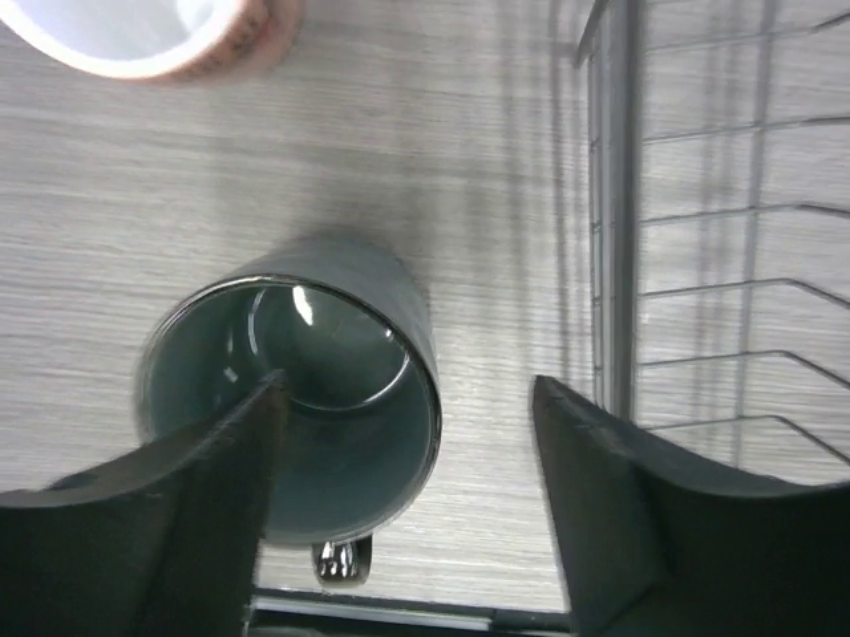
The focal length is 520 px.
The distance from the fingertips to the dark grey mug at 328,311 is 0.094 m.
